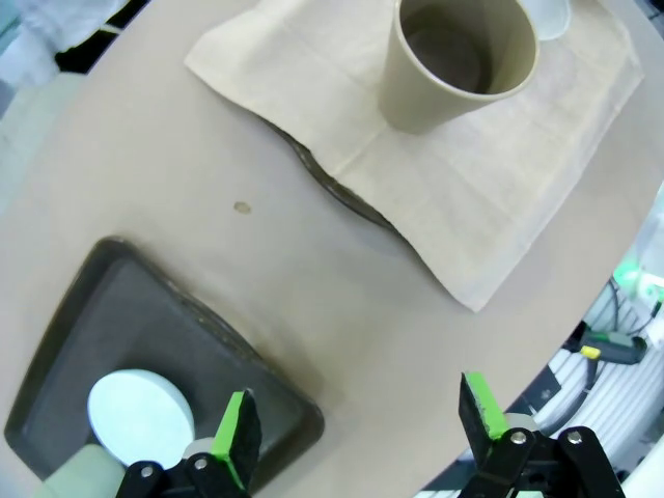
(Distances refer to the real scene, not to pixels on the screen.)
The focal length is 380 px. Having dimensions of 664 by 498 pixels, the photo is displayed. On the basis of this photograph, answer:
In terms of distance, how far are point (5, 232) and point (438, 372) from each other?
52.3cm

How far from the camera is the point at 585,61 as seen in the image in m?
0.317

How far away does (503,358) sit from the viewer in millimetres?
367

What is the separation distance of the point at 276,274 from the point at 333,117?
0.152 metres

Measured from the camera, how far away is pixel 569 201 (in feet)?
1.149

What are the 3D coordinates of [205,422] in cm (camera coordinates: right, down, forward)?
(-13.3, 17.7, 35.9)

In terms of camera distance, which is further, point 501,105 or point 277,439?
point 277,439

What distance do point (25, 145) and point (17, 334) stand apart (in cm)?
23.0

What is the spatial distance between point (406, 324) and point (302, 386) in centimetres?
12.0

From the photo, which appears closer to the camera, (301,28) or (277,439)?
(301,28)

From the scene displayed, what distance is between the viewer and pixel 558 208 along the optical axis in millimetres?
350

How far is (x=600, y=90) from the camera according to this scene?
1.031 feet

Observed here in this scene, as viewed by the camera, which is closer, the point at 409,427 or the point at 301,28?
the point at 301,28

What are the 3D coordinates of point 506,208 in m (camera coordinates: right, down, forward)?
(0.165, -0.044, 0.328)

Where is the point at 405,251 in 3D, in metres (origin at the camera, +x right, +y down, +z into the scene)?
(0.068, -0.003, 0.349)

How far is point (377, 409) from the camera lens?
0.368 meters

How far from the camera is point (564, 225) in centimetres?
35.2

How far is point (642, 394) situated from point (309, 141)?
787mm

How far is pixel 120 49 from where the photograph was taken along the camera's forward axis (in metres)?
0.313

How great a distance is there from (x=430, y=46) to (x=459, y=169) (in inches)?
4.77

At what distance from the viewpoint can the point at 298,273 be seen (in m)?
0.348
